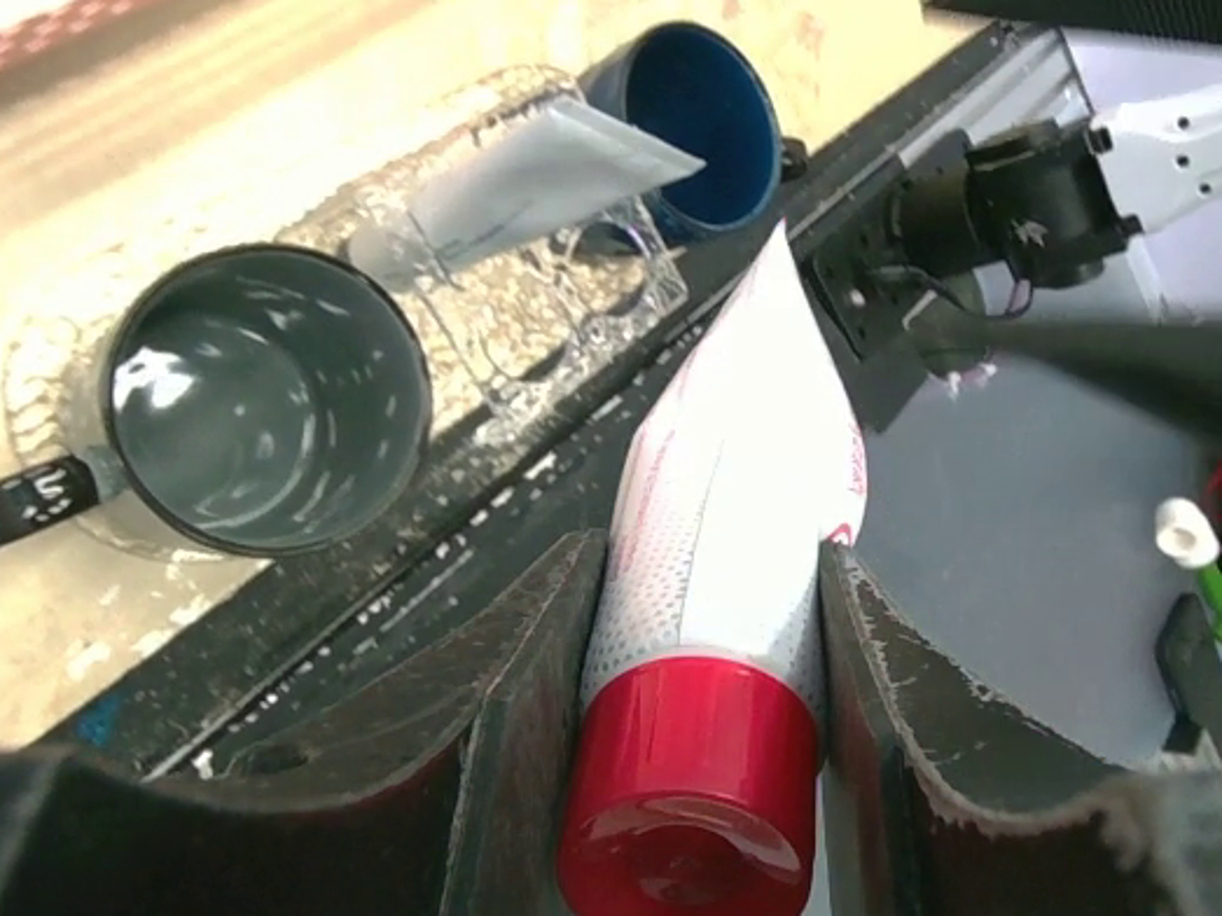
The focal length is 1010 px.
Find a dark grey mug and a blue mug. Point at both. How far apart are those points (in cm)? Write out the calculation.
Dark grey mug: at (258, 393), depth: about 35.3 cm
Blue mug: at (678, 85), depth: about 45.4 cm
Gap across the image: about 19.7 cm
Depth gap = 45.4 - 35.3 = 10.1 cm
Total distance = sqrt(gap across the image^2 + depth gap^2) = sqrt(19.7^2 + 10.1^2) = 22.1 cm
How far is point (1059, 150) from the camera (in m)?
0.519
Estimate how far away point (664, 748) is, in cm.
10.8
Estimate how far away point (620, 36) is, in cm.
50.7
